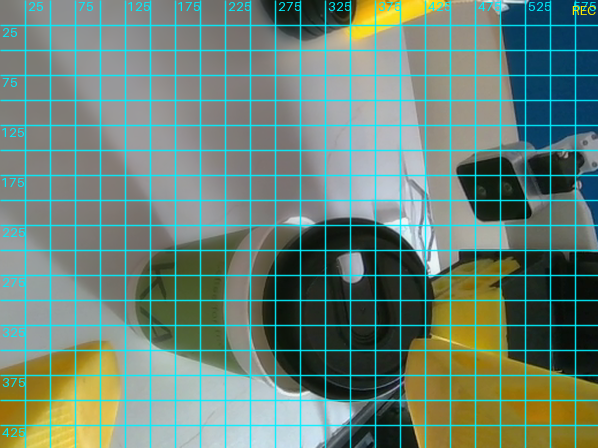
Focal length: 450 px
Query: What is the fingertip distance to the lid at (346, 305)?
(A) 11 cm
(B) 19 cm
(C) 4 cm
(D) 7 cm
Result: (A) 11 cm
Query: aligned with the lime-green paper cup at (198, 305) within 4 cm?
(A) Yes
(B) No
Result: (B) No
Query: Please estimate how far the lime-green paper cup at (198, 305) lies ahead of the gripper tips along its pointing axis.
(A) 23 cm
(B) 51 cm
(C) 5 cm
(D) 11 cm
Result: (D) 11 cm
